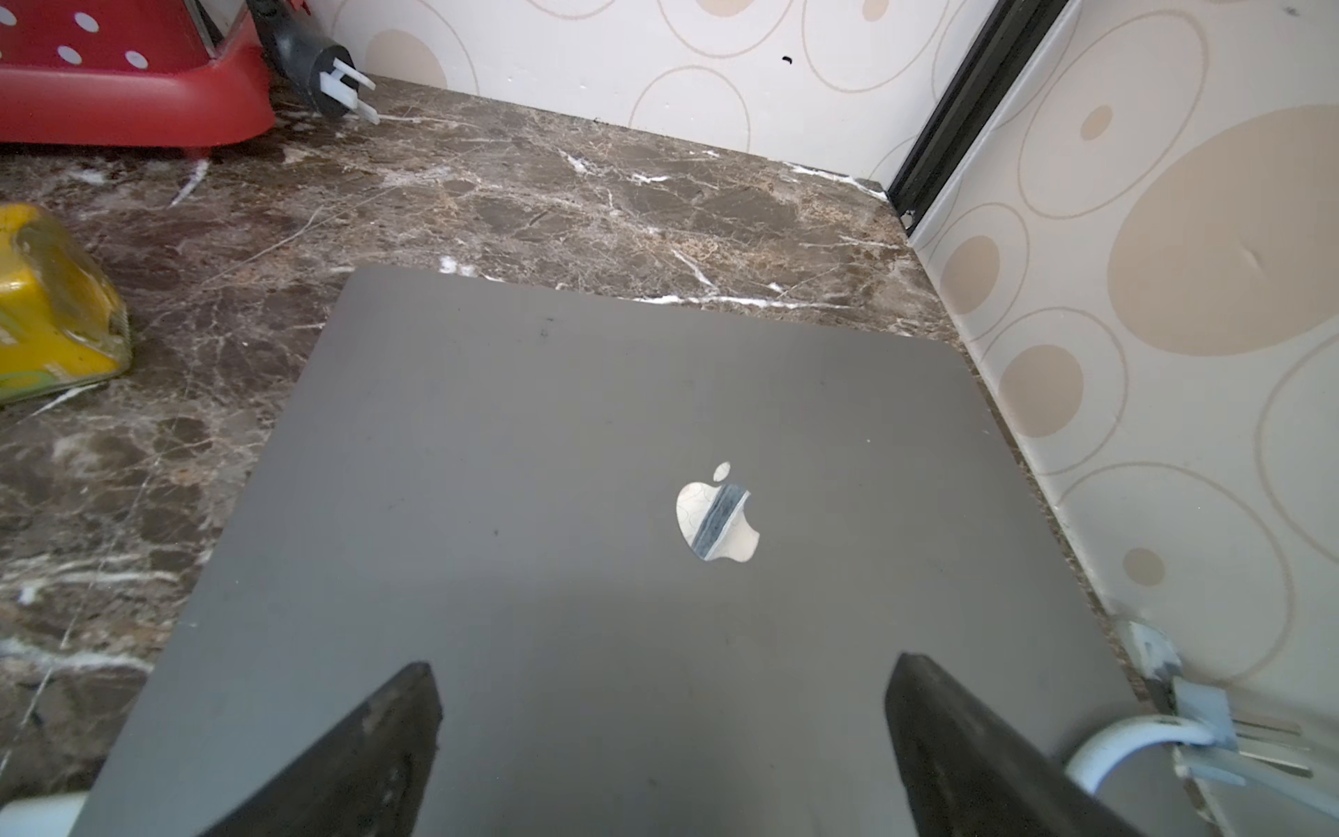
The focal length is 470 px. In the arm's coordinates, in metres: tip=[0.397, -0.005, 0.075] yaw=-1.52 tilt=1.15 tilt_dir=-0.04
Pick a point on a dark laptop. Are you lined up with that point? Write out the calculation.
Dark laptop: pixel (579, 471)
Spot straight below the gripper: (631, 722)
Offset right in the picture ≈ -0.024 m
Offset up in the picture ≈ 0.073 m
Picture right, in the arm's axes = (cos(yaw), sin(yaw)) = (cos(-1.52), sin(-1.52)) = (0.051, -0.999)
Picture up, in the arm's axes = (-sin(yaw), cos(yaw)) = (0.999, 0.051)
Move = offset right × picture right + offset up × picture up = -0.024 × (0.051, -0.999) + 0.073 × (0.999, 0.051) = (0.072, 0.028) m
Target = tip + move = (0.397, -0.005) + (0.072, 0.028) = (0.469, 0.023) m
Distance to move = √(0.072² + 0.028²) = 0.077 m
Lined up (within 0.02 m)? 0.077 ≥ 0.02, so no
